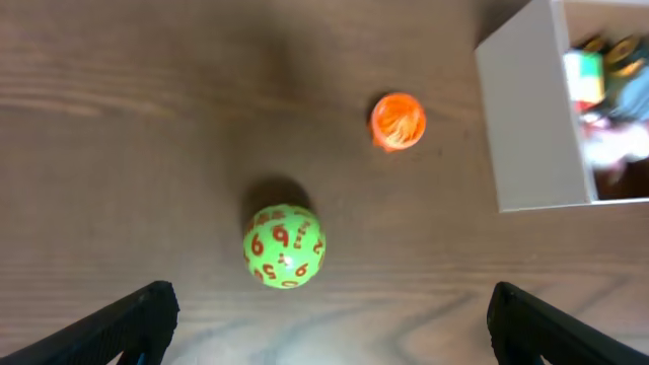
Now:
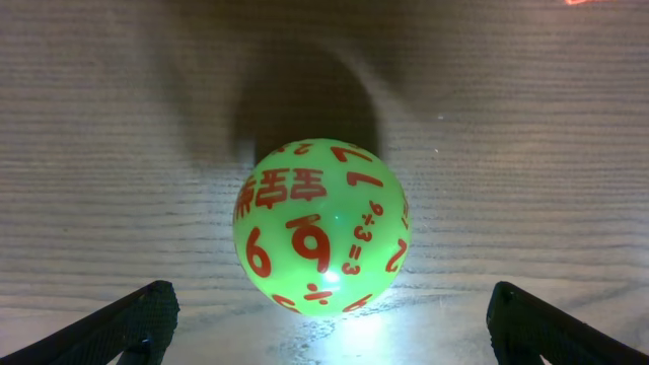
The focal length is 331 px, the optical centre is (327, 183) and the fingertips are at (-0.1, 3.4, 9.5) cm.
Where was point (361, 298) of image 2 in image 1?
[303, 264]
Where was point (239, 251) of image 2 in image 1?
[246, 248]
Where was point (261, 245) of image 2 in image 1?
[259, 240]
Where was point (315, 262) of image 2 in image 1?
[282, 242]
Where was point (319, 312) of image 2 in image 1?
[285, 273]
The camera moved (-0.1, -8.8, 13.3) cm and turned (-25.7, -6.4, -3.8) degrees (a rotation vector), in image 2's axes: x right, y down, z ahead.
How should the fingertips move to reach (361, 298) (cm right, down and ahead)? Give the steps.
Same point in image 1: (303, 264)
Lens distortion: small
Without the rotation = (303, 264) rotated by (25.7, 6.4, 3.8) degrees = (340, 112)
Disparity in y = 112 - 298 = -186 px
Pixels from centre = 112 - 183 = -71 px
Depth = (focal length * move down - pixels from centre * move ahead) / disparity = (331 * (-8.8) - (-71) * 13.3) / (-186) = (-2912.8 - (-944.3)) / (-186) = -1968.5 / (-186) = 10.6 cm
Right of the camera = (x - centre x) * depth / focal length = (361 - 327) * 10.6 / 331 = 1.1 cm
Down from the camera = (y - centre y) * depth / focal length = (298 - 183) * 10.6 / 331 = 3.7 cm
From the fingertips = (right, down, depth) - fingertips = (1.1, 3.7, 10.6) - (-0.1, 3.4, 9.5) = (1.2, 0.3, 1.1) cm
Between the fingers? maybe
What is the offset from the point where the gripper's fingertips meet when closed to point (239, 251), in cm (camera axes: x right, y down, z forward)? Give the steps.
Same point in image 1: (246, 248)
Lens distortion: small
Without the rotation = (246, 248) rotated by (25.7, 6.4, 3.8) degrees = (285, 93)
Disparity in y = 93 - 251 = -158 px
Pixels from centre = 93 - 183 = -90 px
Depth = (focal length * move down - pixels from centre * move ahead) / disparity = (331 * (-8.8) - (-90) * 13.3) / (-158) = (-2912.8 - (-1197)) / (-158) = -1715.8 / (-158) = 10.9 cm
Right of the camera = (x - centre x) * depth / focal length = (239 - 327) * 10.9 / 331 = -2.9 cm
Down from the camera = (y - centre y) * depth / focal length = (251 - 183) * 10.9 / 331 = 2.2 cm
From the fingertips = (right, down, depth) - fingertips = (-2.9, 2.2, 10.9) - (-0.1, 3.4, 9.5) = (-2.8, -1.2, 1.4) cm
Between the fingers? no
